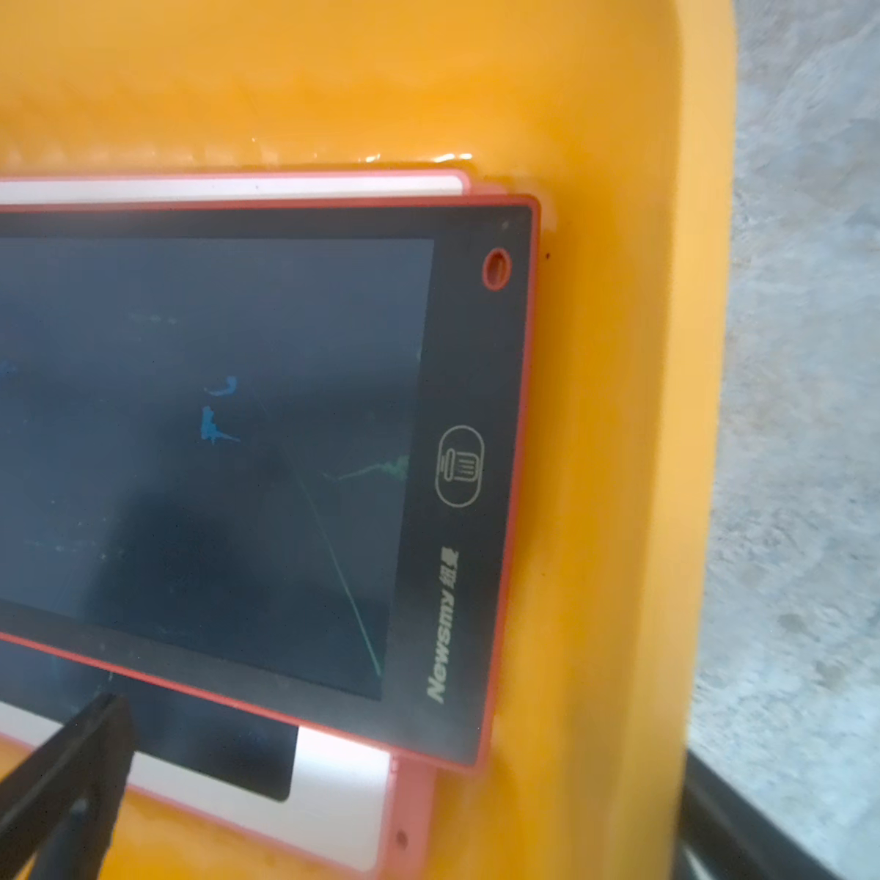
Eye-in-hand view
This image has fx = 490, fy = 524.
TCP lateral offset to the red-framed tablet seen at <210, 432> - 49 mm left
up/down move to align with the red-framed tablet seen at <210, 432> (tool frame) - 25 mm up
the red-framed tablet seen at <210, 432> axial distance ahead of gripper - 68 mm
